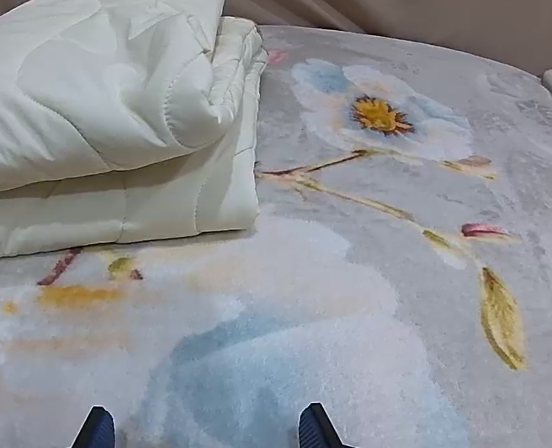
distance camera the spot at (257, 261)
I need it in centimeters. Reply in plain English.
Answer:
Roughly 21.1 centimeters from the viewpoint.
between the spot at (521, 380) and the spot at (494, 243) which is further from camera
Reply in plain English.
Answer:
It's the spot at (494, 243).
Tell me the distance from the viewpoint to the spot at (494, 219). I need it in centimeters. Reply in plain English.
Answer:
It's 27.0 centimeters away.
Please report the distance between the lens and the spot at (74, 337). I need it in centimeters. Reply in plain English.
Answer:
I'd say 16.2 centimeters.
